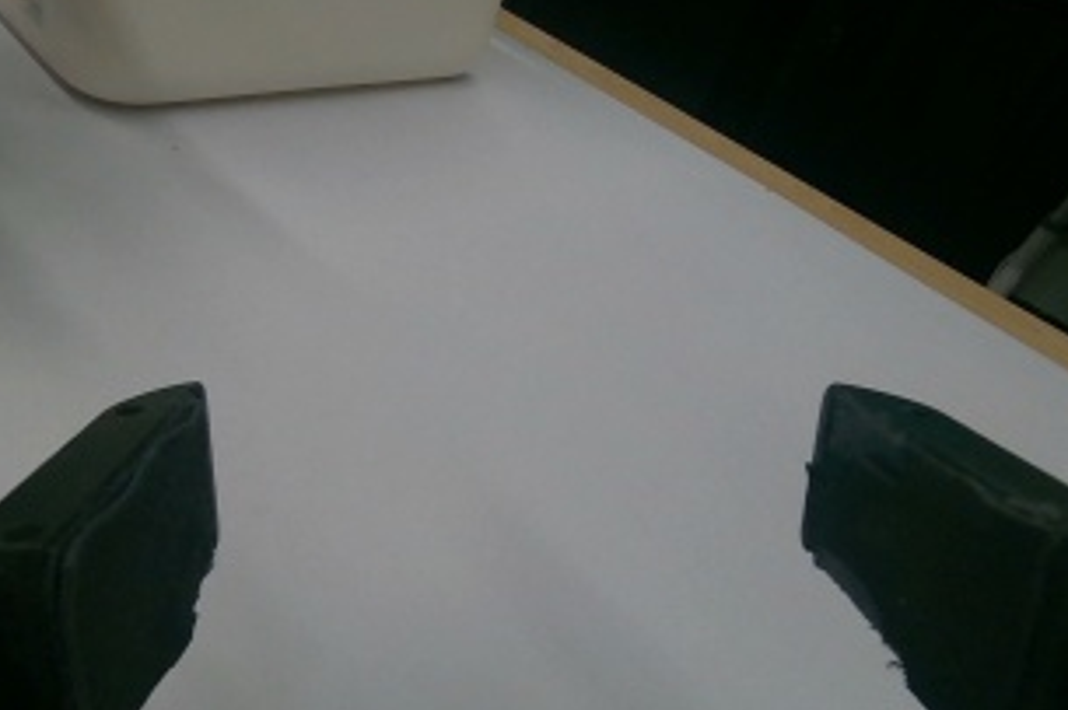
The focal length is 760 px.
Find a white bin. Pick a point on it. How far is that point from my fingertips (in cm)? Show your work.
Where the fingertips would meet: pixel (507, 418), depth ≈ 11.2 cm
White bin: pixel (155, 29), depth ≈ 31.0 cm
Forward = object depth - fingertip depth = 31.0 - 11.2 = 19.8 cm
Right of the fingertips ≈ -12.8 cm
Down from the fingertips ≈ -14.8 cm
Distance = √(forward² + right² + down²) = √(19.8² + (-12.8)² + (-14.8)²) = 27.8 cm
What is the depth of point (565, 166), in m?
0.394
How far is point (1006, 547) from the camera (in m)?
0.068
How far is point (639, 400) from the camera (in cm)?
26.3
